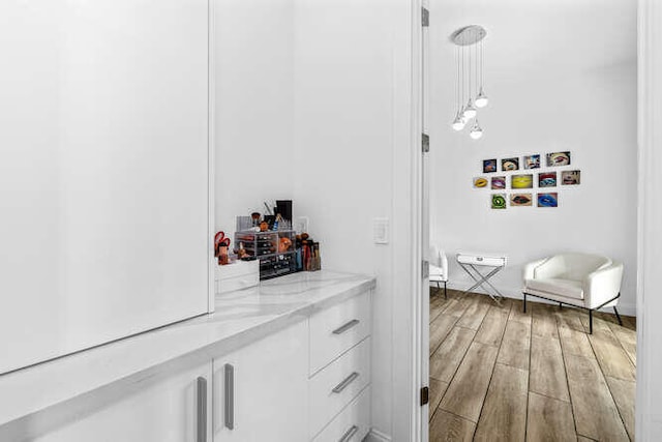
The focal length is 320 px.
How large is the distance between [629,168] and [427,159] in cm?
360

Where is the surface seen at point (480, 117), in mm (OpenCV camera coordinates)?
(2144, -1483, 4535)

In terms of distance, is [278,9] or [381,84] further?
[278,9]

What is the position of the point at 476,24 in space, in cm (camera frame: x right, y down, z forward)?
(124, -168, 271)

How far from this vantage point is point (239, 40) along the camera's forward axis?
1695mm

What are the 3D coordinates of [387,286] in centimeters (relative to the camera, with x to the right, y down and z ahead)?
(28, 32, 157)

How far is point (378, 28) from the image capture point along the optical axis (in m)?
1.62

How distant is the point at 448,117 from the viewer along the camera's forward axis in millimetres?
4605

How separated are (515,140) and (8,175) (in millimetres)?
4991

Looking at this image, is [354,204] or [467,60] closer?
[354,204]

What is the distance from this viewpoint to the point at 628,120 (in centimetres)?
363

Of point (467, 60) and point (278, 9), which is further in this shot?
point (467, 60)

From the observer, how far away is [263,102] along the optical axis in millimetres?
1801

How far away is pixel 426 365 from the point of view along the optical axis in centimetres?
159

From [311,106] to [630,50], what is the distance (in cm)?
367

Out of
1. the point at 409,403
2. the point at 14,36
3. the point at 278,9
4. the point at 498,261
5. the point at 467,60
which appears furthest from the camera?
the point at 498,261

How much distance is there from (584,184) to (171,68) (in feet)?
15.3

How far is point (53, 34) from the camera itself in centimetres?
75

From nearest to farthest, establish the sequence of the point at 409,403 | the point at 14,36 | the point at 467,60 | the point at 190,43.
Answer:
the point at 14,36
the point at 190,43
the point at 409,403
the point at 467,60

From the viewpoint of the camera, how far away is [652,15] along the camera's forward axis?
3.48 ft

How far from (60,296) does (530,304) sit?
15.7 ft

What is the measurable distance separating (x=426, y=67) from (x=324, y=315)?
129cm

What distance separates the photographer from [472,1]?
7.95 ft
